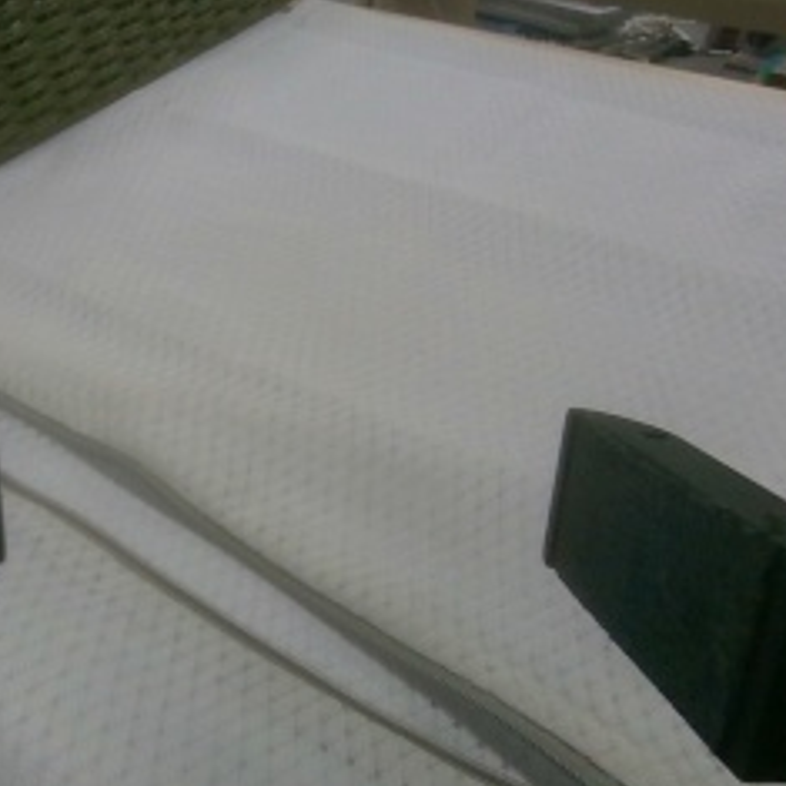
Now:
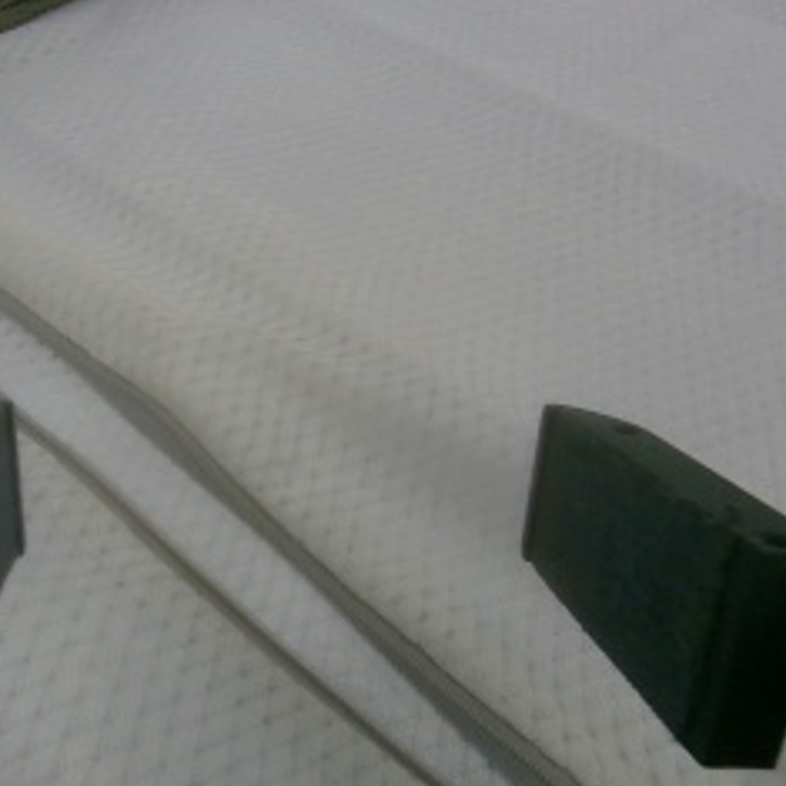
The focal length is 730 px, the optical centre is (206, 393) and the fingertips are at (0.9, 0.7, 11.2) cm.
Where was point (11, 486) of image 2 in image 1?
out of view
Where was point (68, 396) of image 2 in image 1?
[55, 464]
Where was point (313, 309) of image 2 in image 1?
[250, 368]
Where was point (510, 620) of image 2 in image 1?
[476, 608]
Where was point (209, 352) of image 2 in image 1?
[167, 411]
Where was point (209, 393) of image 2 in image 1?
[170, 443]
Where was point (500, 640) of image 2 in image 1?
[471, 624]
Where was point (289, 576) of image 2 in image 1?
[253, 581]
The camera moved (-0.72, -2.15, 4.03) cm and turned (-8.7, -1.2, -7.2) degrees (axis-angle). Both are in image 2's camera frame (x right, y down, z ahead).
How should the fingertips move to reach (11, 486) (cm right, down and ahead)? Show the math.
Match in image 1: out of view, so can't triangulate
Estimated depth ~ 9.9 cm
Right of the camera = (x - centre x) * depth / focal length = (11 - 206) * 9.9 / 730 = -2.6 cm
Down from the camera = (y - centre y) * depth / focal length = (486 - 393) * 9.9 / 730 = 1.3 cm
Offset = (right, down, depth) - fingertips = (-2.6, 1.3, 9.9) - (0.9, 0.7, 11.2) = (-3.5, 0.6, -1.3) cm
If I closed now, would that point be between the fingertips? maybe
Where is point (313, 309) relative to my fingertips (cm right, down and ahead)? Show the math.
Match in image 1: (250, 368)
Lens distortion: small
With the camera's turn undone = (250, 368) rotated by (8.7, 1.2, 7.2) degrees = (276, 263)
Disparity in y = 263 - 309 = -46 px
Pixels from centre = 263 - 393 = -130 px
Depth = (focal length * move down - pixels from centre * move ahead) / disparity = (730 * (-2.15) - (-130) * 4.03) / (-46) = (-1569.5 - (-523.9)) / (-46) = -1045.6 / (-46) = 22.7 cm
Right of the camera = (x - centre x) * depth / focal length = (313 - 206) * 22.7 / 730 = 3.3 cm
Down from the camera = (y - centre y) * depth / focal length = (309 - 393) * 22.7 / 730 = -2.6 cm
Offset = (right, down, depth) - fingertips = (3.3, -2.6, 22.7) - (0.9, 0.7, 11.2) = (2.4, -3.3, 11.5) cm
If I closed now, would that point be between the fingertips? no
